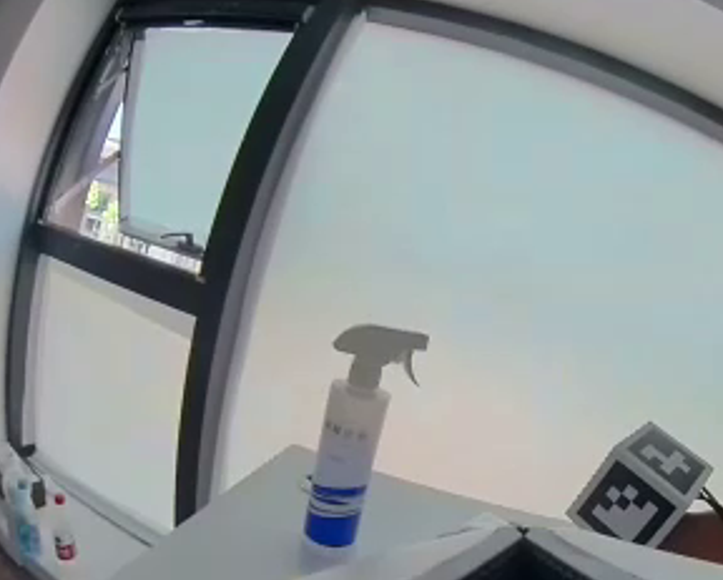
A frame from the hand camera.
* **the spray bottle @ (342, 440) distance from lens:** 35.4 cm
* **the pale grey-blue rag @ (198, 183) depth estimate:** No pale grey-blue rag in view
